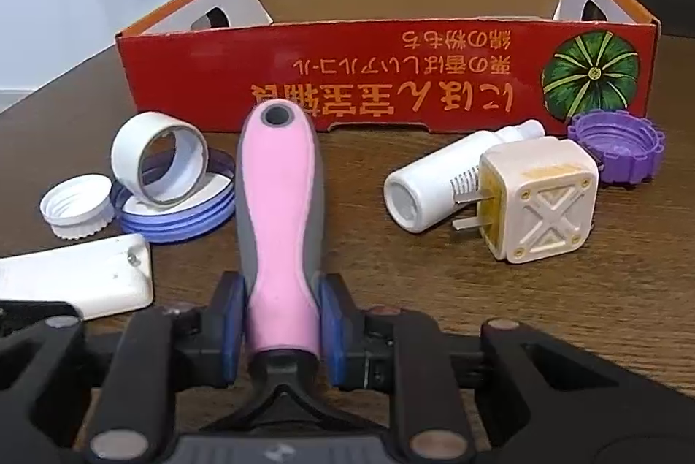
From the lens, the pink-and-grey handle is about 163 millimeters away.
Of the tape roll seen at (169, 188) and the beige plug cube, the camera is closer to the beige plug cube.
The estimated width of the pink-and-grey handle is 25 millimeters.
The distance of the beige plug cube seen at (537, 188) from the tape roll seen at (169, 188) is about 172 millimeters.
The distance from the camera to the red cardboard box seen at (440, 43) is 281 millimeters.
